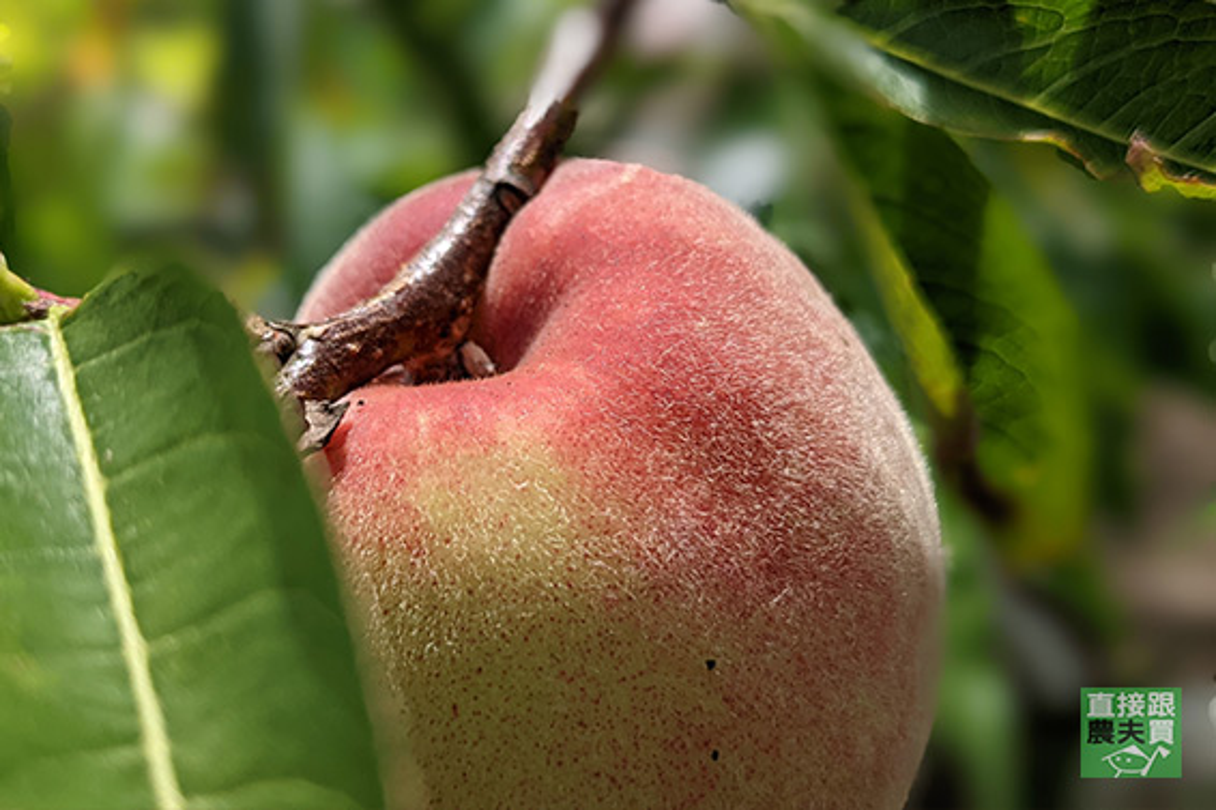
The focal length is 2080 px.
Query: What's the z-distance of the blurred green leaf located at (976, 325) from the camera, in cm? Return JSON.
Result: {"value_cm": 29.0}
